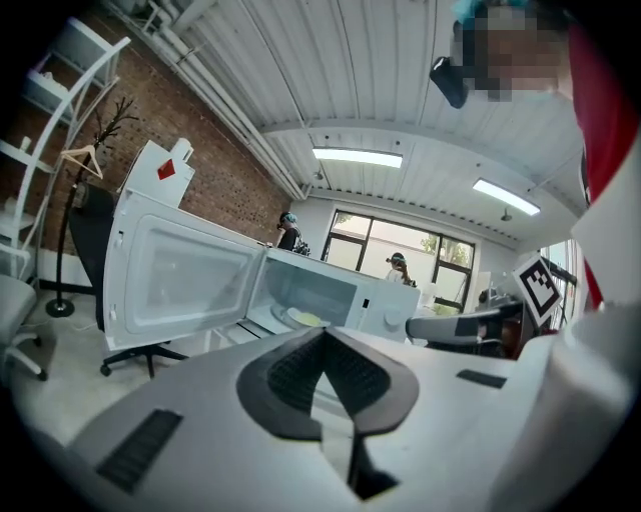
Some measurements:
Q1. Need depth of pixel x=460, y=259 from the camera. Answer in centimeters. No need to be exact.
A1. 266 centimeters

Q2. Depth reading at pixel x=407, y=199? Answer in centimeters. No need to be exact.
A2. 272 centimeters

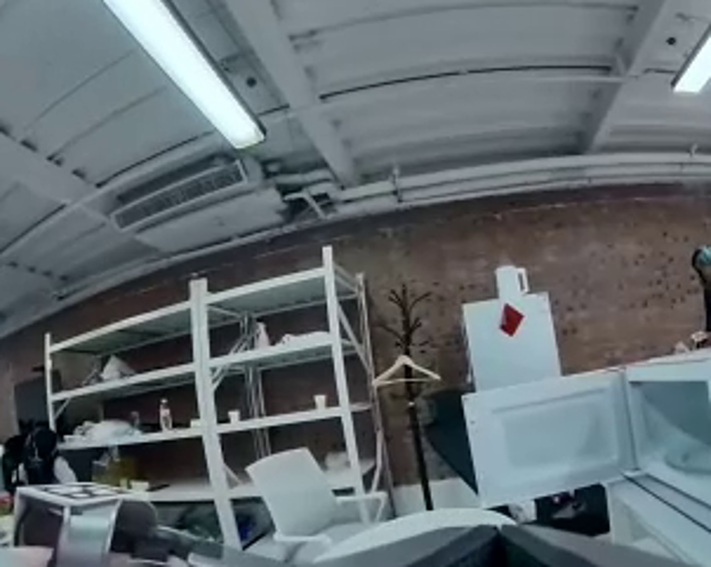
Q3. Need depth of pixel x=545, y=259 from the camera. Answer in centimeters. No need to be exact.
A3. 237 centimeters

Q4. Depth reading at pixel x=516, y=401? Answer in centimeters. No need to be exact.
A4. 59 centimeters

